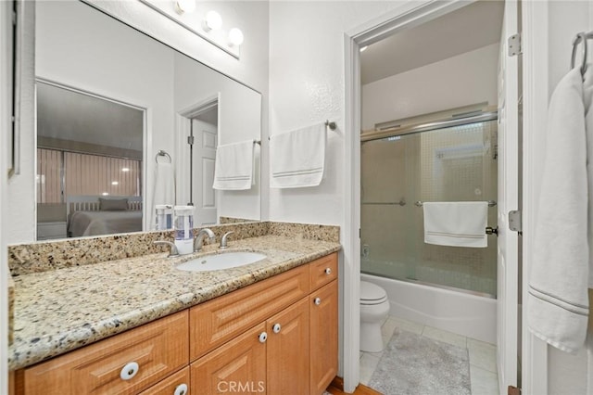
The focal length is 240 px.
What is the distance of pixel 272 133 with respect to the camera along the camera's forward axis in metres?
1.79

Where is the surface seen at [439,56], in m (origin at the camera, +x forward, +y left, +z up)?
(2.38, -1.42, 1.41)

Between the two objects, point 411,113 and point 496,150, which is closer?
point 496,150

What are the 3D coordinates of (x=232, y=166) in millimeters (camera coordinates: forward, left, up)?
(1598, 430, 207)

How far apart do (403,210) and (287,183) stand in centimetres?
155

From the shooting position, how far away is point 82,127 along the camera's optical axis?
3.25ft

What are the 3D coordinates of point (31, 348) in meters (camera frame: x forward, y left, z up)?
(0.41, 0.45, -0.26)

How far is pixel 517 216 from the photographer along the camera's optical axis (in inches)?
37.9

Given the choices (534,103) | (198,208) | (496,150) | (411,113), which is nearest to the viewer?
(534,103)

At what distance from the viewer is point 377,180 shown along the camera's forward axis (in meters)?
2.73

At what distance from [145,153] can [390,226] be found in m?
2.37

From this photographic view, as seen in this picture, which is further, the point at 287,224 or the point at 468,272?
the point at 468,272

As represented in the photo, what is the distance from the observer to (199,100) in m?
1.40

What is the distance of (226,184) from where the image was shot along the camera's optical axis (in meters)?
1.58

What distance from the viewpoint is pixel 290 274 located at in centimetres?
101

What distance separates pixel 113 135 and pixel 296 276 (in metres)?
1.03

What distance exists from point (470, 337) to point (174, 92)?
104 inches

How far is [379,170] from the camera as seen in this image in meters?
2.72

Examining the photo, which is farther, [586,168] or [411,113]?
[411,113]

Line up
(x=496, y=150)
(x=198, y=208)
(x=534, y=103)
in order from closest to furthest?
1. (x=534, y=103)
2. (x=198, y=208)
3. (x=496, y=150)

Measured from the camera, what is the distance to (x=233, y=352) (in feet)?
2.49

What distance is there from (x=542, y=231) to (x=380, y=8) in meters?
1.30

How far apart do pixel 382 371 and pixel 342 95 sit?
1729 millimetres
